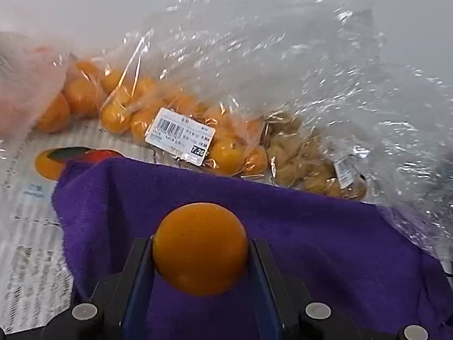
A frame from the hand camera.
Operator: Relative to the white price label, which way is the purple cloth at column 314, row 275 in the photo: right or left?
Robot: right
Operator: Picture-wise, does getting the small orange fruit at column 200, row 248 to the white price label require moving it down or up?
Robot: up
Operator: Is the white price label less than 7cm in width?
Robot: Yes.
